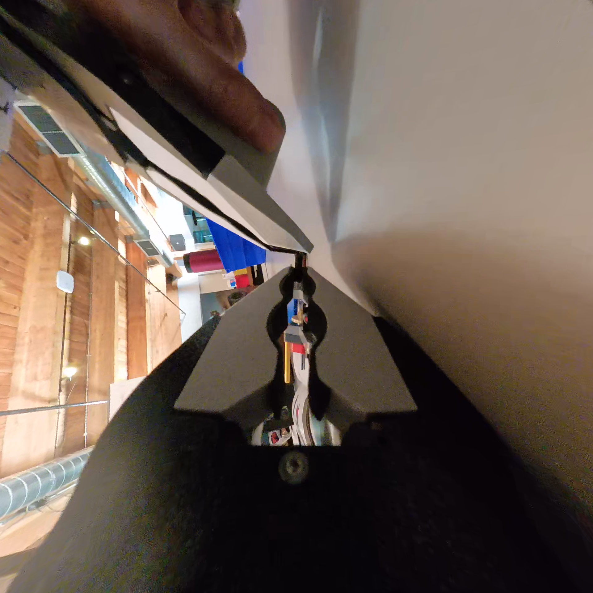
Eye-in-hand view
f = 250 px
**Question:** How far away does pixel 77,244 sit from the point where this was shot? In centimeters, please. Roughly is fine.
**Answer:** 415 centimeters from the camera.

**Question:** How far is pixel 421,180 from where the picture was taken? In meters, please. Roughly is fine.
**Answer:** Around 0.07 meters.

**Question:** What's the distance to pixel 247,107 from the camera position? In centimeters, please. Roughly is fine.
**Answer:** Its depth is about 11 centimeters.

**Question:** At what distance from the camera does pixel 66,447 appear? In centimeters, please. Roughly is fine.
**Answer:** Its depth is about 329 centimeters.

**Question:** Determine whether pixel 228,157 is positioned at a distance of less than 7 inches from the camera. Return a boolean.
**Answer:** true

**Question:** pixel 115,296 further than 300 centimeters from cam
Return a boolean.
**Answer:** true

